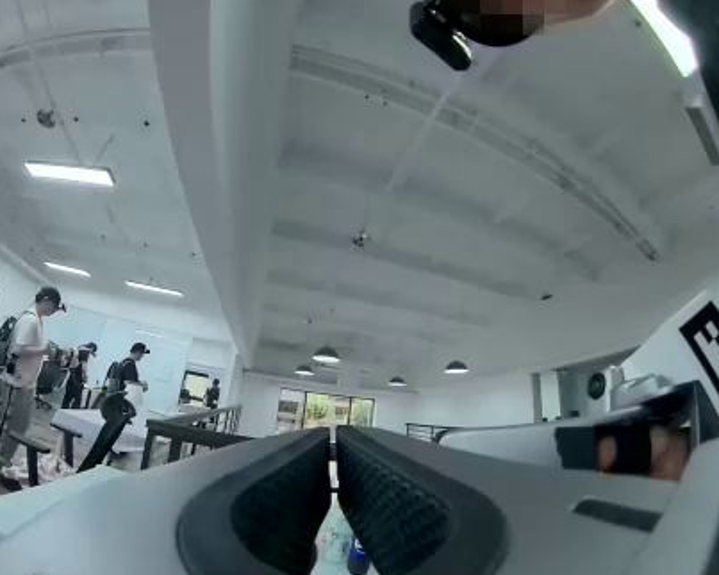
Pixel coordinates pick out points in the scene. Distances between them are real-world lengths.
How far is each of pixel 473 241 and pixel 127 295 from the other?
7.049 m

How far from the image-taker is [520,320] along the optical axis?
580.2 centimetres

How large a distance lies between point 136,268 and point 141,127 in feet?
13.644

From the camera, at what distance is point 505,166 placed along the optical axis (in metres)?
2.684

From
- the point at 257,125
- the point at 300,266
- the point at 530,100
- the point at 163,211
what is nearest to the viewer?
the point at 257,125

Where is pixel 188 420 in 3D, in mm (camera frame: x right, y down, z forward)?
(-1286, 1006, 1661)

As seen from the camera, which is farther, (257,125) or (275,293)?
(275,293)

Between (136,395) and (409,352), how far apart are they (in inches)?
266.33

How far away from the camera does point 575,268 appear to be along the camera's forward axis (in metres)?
4.143

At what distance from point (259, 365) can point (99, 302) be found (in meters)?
4.319

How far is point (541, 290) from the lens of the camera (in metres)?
5.176

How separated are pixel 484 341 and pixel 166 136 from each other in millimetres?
7271

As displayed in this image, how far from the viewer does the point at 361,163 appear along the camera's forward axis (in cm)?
282.9

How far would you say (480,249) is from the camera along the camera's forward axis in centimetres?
415.6

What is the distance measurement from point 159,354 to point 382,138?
18.805 ft

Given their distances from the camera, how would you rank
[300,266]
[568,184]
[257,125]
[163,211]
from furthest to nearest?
1. [300,266]
2. [163,211]
3. [568,184]
4. [257,125]

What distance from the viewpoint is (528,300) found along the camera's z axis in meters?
5.652

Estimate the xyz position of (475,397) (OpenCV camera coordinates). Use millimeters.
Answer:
(2911, 2677, 6156)

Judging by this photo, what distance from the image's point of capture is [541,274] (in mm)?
4631

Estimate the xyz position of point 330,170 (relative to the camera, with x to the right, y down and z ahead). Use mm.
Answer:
(-303, -1309, 2879)

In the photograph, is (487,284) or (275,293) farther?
(275,293)

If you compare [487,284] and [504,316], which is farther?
[504,316]

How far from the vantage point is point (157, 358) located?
4.656 m
